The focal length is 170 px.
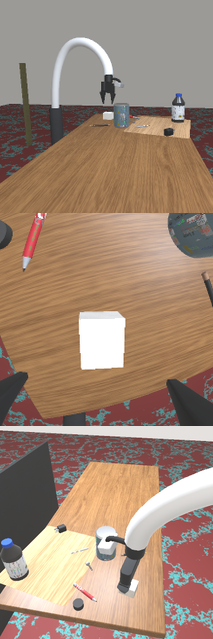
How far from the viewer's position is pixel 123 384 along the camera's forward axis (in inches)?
8.15

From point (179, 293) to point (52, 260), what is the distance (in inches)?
5.92

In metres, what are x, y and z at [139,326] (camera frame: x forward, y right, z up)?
(0.191, 0.038, -0.008)

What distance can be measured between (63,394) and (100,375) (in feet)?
0.19

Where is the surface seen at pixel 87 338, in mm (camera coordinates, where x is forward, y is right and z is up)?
(148, -17, -17)

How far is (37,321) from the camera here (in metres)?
0.17

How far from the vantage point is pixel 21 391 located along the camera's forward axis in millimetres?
933

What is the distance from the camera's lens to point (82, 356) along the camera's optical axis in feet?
0.50

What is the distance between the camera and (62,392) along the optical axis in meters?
0.20

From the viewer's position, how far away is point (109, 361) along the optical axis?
0.16 m

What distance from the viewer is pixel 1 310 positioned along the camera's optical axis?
165mm

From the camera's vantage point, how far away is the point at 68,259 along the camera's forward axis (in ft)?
0.54

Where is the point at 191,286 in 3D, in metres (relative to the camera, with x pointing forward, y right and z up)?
(0.188, 0.106, 0.042)

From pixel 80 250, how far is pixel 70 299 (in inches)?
2.08

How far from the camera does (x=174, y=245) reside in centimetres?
17.4
